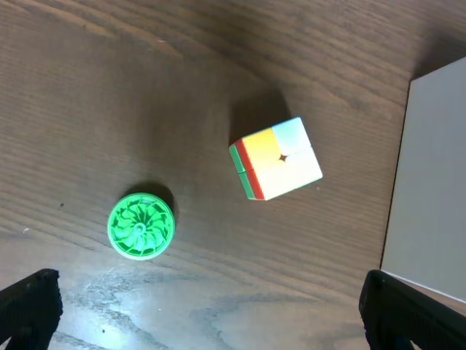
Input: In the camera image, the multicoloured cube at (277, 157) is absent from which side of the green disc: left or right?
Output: left
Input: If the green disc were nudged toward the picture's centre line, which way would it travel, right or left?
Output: right
